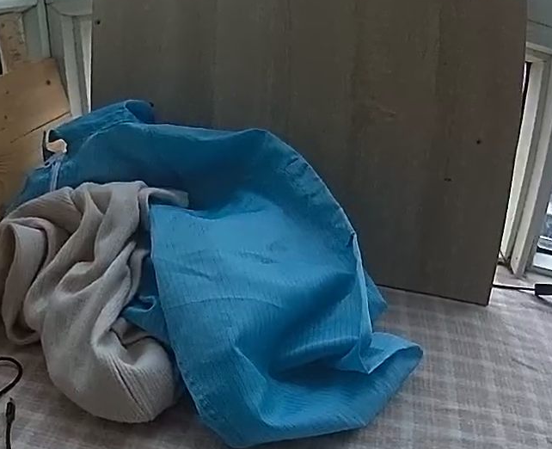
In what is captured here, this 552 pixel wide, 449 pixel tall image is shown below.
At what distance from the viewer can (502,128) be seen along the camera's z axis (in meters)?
0.595

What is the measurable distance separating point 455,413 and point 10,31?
691 mm

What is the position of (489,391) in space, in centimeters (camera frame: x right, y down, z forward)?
(21.4, 14.9, 47.6)

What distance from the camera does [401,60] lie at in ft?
1.948

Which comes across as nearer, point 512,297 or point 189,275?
point 189,275

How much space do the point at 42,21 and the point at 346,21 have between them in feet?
1.343

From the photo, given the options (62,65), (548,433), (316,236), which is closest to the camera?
(548,433)

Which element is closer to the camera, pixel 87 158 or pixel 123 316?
pixel 123 316

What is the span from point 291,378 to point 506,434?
20.6cm

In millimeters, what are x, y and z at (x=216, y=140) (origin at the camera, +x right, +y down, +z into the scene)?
(-64, -96, 595)

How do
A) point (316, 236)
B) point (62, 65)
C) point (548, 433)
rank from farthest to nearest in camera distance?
point (62, 65), point (316, 236), point (548, 433)

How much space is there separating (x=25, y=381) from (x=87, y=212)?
182mm

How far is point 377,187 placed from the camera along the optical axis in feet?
2.094

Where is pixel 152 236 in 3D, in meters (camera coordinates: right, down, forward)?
(-0.113, 0.009, 0.487)

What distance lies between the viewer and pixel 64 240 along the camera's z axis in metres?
0.530

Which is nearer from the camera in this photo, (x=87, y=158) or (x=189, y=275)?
(x=189, y=275)

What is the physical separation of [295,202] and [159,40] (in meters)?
0.272

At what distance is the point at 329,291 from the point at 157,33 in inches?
15.29

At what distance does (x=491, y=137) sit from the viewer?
1.969ft

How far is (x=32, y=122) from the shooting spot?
0.639 metres

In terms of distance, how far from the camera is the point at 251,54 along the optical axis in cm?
62.2

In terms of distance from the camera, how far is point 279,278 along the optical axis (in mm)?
473

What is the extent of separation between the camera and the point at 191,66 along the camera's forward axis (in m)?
0.640
